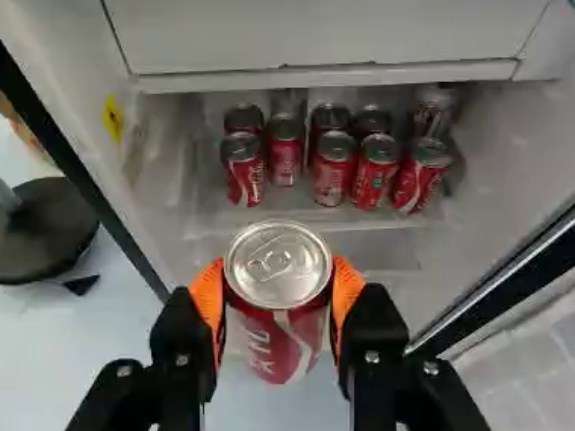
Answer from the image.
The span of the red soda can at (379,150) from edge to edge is 4.5 centimeters.
